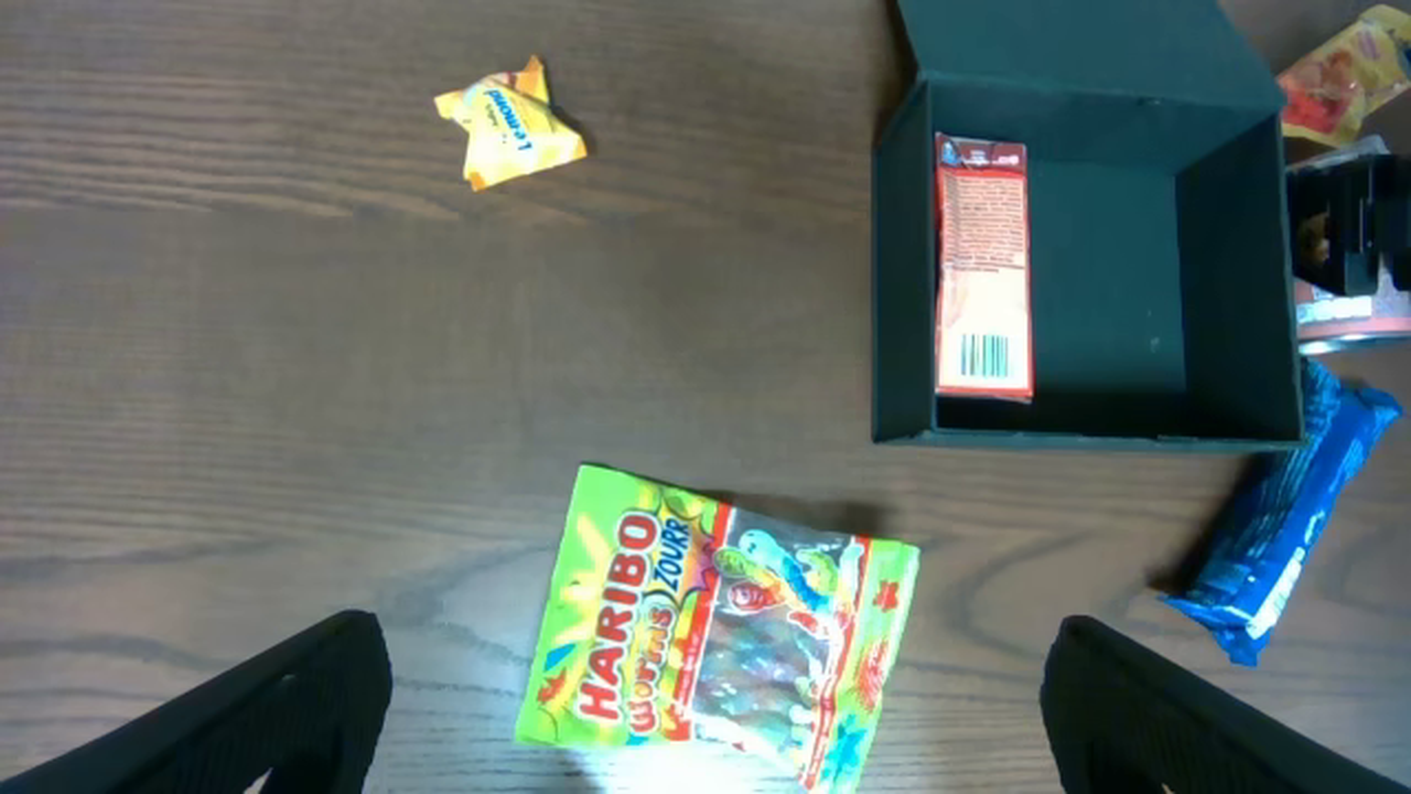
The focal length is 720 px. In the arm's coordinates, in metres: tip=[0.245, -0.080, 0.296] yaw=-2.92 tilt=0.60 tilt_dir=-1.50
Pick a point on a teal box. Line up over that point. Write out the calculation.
Teal box: at (1125, 84)
Going straight down, the gripper lands at: (651, 537)
Error right in the image ~ 0.241 m
Error up in the image ~ 0.236 m
Image right, in the arm's axes = (cos(yaw), sin(yaw)) = (cos(-2.92), sin(-2.92)) = (-0.976, -0.220)
Image up, in the arm's axes = (-sin(yaw), cos(yaw)) = (0.220, -0.976)
Move = error right * image right + error up * image up = 0.241 * (-0.976, -0.220) + 0.236 * (0.220, -0.976) = (-0.183, -0.283) m
New position = tip + move = (0.245, -0.080) + (-0.183, -0.283) = (0.062, -0.363) m
Distance to move = sqrt((-0.183)**2 + (-0.283)**2) = 0.337 m
Lined up to begin with (within 0.02 m)? 0.337 >= 0.02, so no
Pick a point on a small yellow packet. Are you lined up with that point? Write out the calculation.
Small yellow packet: at (525, 142)
Going straight down, the gripper lands at: (651, 537)
Error right in the image ~ -0.071 m
Error up in the image ~ 0.207 m
Image right, in the arm's axes = (cos(yaw), sin(yaw)) = (cos(-2.92), sin(-2.92)) = (-0.976, -0.220)
Image up, in the arm's axes = (-sin(yaw), cos(yaw)) = (0.220, -0.976)
Move = error right * image right + error up * image up = -0.071 * (-0.976, -0.220) + 0.207 * (0.220, -0.976) = (0.115, -0.186) m
New position = tip + move = (0.245, -0.080) + (0.115, -0.186) = (0.360, -0.266) m
Distance to move = sqrt(0.115**2 + (-0.186)**2) = 0.219 m
Lined up (within 0.02 m)? 0.219 >= 0.02, so no
